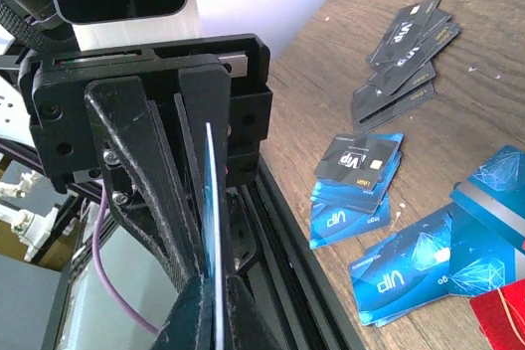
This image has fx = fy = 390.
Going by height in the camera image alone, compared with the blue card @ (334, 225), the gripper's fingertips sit lower.
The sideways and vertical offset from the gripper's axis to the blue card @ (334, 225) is 4.6 in to the right and 5.6 in down.
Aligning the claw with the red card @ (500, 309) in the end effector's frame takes 6.7 in to the right and 4.2 in down.
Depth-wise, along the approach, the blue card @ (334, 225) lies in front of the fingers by 9.4 in.
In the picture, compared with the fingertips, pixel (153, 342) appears lower.
